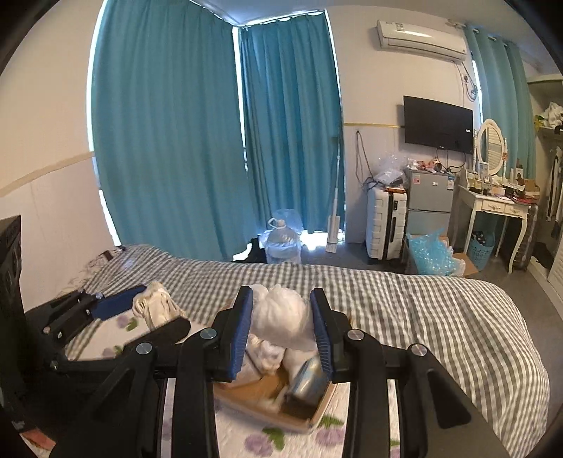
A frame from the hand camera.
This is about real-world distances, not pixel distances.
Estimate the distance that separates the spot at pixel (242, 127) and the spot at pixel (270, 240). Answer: 1.17 meters
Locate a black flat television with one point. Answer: (438, 124)
